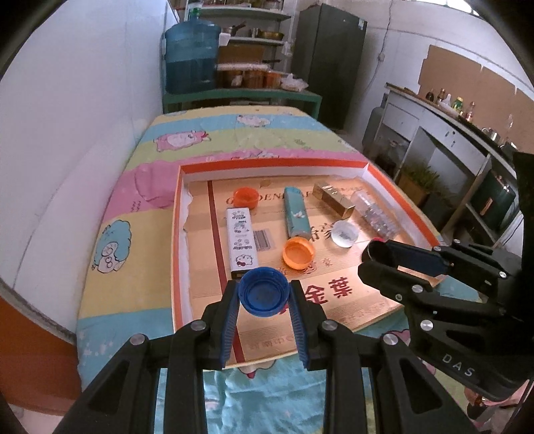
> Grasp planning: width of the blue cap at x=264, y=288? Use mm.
30 millimetres
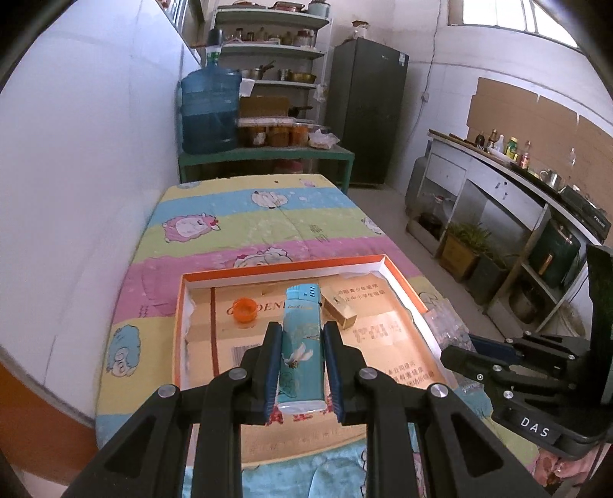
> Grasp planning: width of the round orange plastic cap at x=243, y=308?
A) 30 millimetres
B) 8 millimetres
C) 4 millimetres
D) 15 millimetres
A
